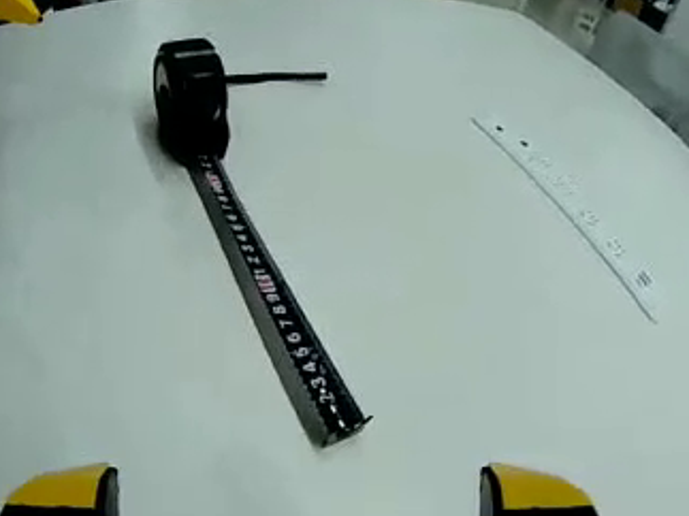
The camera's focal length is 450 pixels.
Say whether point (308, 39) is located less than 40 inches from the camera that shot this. yes
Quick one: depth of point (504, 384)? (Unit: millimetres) about 273 millimetres
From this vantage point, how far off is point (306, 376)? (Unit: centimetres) about 23.4 centimetres
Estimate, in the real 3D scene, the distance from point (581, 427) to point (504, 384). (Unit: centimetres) about 6.8 centimetres
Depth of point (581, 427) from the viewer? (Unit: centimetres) about 26.3 centimetres
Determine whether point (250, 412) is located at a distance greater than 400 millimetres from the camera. no
